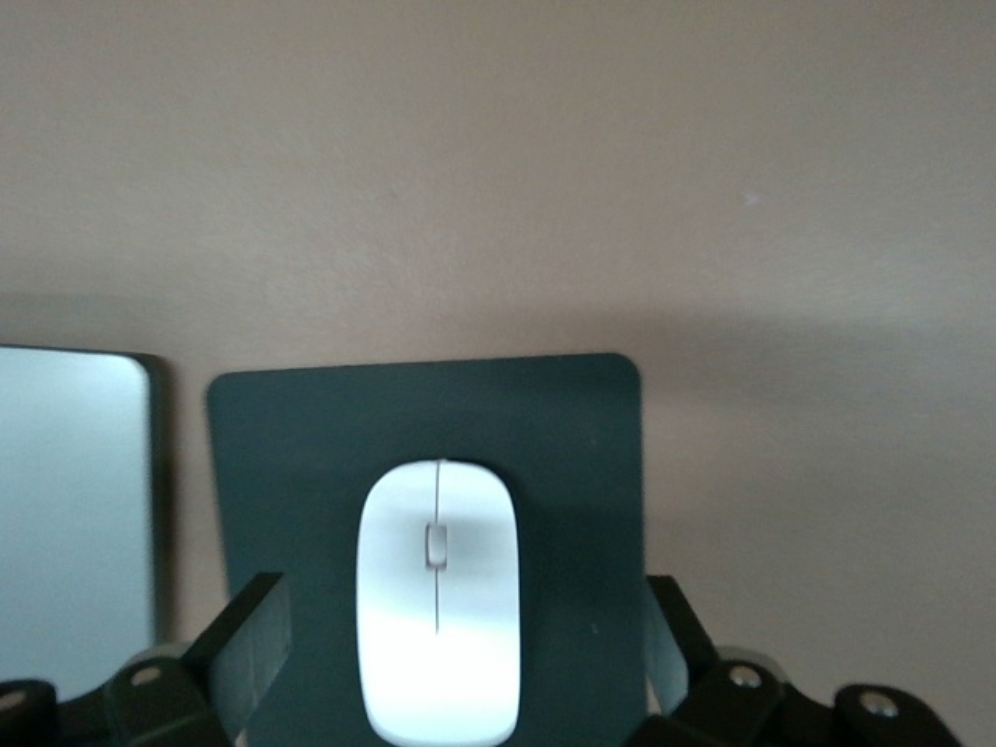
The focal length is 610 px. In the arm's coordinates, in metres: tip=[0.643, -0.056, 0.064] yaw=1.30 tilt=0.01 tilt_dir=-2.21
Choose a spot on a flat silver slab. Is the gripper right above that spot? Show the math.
Flat silver slab: at (69, 498)
Spot straight below the gripper: (476, 542)
Gap right in the image ≈ -0.149 m
Gap up in the image ≈ 0.017 m
Image right, in the arm's axes = (cos(yaw), sin(yaw)) = (cos(1.30), sin(1.30)) = (0.267, 0.964)
Image up, in the arm's axes = (-sin(yaw), cos(yaw)) = (-0.964, 0.267)
Move = gap right * image right + gap up * image up = -0.149 * (0.267, 0.964) + 0.017 * (-0.964, 0.267) = (-0.056, -0.139) m
New position = tip + move = (0.643, -0.056) + (-0.056, -0.139) = (0.587, -0.195) m
Length of the move = sqrt((-0.056)^2 + (-0.139)^2) = 0.150 m
Lined up (within 0.02 m)? 0.150 >= 0.02, so no
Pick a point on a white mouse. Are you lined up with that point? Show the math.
White mouse: at (439, 599)
Spot straight below the gripper: (476, 542)
Gap right in the image ≈ -0.014 m
Gap up in the image ≈ -0.021 m
Image right, in the arm's axes = (cos(yaw), sin(yaw)) = (cos(1.30), sin(1.30)) = (0.267, 0.964)
Image up, in the arm's axes = (-sin(yaw), cos(yaw)) = (-0.964, 0.267)
Move = gap right * image right + gap up * image up = -0.014 * (0.267, 0.964) + (-0.021) * (-0.964, 0.267) = (0.017, -0.019) m
New position = tip + move = (0.643, -0.056) + (0.017, -0.019) = (0.660, -0.075) m
Length of the move = sqrt(0.017^2 + (-0.019)^2) = 0.025 m
Lined up (within 0.02 m)? 0.025 >= 0.02, so no
